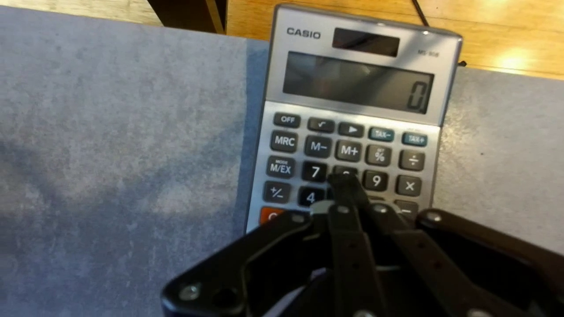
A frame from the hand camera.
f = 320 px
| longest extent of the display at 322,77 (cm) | 8.1 |
